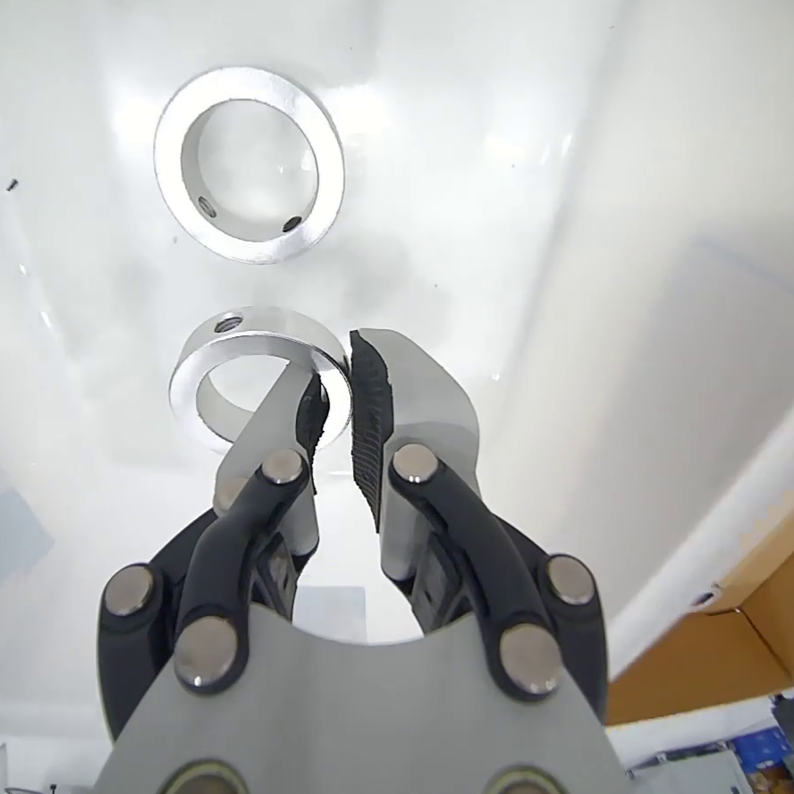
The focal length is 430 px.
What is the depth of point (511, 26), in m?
0.109
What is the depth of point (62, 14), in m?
0.101
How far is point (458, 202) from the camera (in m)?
0.135
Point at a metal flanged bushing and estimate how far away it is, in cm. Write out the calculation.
Location: (219, 230)
Edge pixels: (249, 68), (249, 262)
Size in the image = 262 - 68 = 194 px
True size ~ 4.9 cm
Distance = focal length * true size / size in the image = 430 * 4.9 / 194 = 10.9 cm
